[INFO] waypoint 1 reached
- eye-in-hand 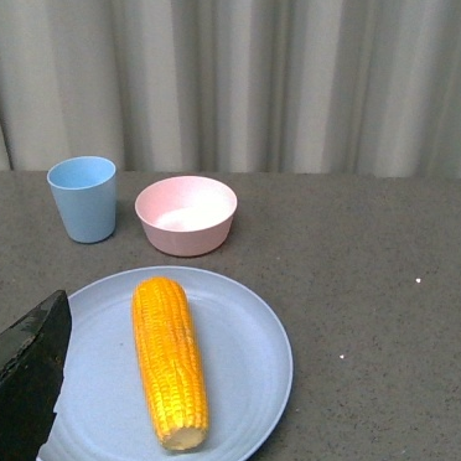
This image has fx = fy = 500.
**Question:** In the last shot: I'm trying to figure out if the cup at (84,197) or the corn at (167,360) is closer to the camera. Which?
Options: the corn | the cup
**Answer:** the corn

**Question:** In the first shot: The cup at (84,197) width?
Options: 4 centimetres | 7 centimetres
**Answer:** 7 centimetres

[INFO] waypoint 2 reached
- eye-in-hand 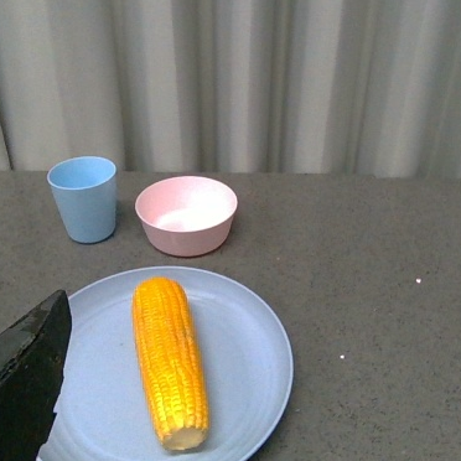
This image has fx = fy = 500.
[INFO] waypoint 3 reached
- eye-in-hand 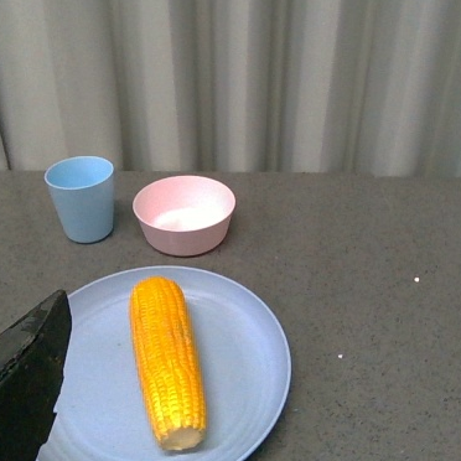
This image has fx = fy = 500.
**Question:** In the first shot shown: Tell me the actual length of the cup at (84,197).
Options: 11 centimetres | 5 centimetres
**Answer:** 11 centimetres

